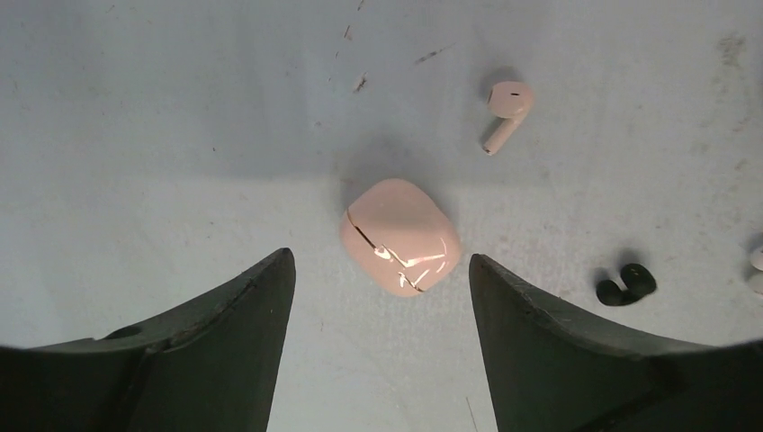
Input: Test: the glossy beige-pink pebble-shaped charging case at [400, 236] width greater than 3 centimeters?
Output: Yes
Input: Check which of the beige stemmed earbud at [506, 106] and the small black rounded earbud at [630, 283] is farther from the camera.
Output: The small black rounded earbud
